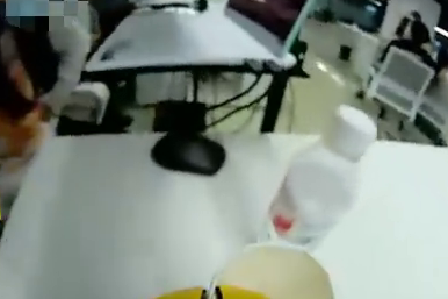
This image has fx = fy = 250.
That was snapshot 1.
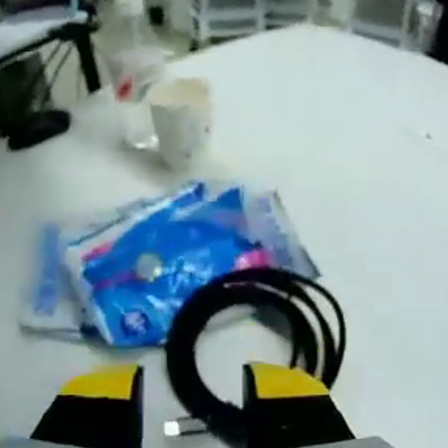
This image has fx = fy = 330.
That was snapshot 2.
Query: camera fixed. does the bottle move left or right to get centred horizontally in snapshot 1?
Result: Left.
